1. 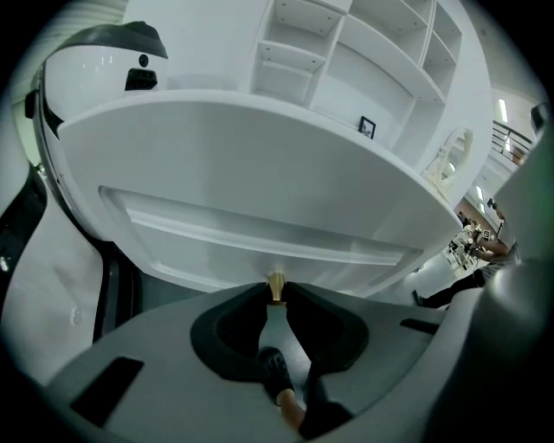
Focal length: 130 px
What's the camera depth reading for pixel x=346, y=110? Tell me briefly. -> Around 59.2 cm.
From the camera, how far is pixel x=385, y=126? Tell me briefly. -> It's about 62.1 cm away.
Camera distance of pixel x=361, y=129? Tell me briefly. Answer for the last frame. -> It's roughly 65.7 cm from the lens.
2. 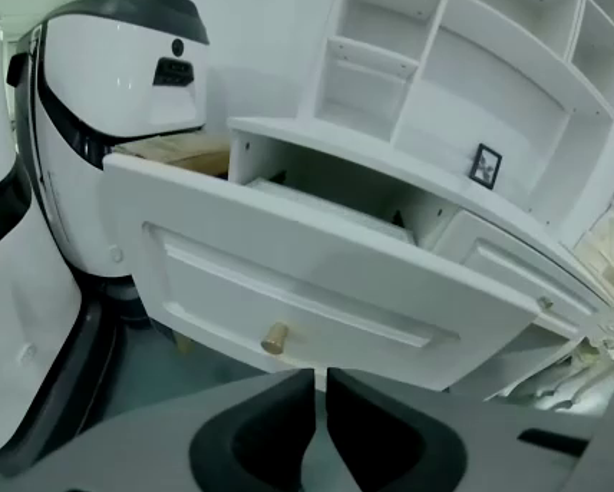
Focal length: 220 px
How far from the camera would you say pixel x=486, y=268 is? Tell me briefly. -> Roughly 34.2 cm.
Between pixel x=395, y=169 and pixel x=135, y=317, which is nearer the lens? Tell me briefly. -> Pixel x=395, y=169, it seems.
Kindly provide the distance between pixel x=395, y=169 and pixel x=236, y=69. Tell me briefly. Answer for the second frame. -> 94.5 cm
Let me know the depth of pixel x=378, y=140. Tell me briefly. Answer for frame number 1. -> Roughly 69.4 cm from the viewpoint.
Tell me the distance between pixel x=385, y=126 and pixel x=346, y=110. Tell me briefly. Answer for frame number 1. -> The distance is about 32.2 cm.
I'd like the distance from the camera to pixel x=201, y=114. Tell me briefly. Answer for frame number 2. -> About 75.3 cm from the camera.
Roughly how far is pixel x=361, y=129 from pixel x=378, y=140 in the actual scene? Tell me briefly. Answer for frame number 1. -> About 17.4 cm, straight-line.
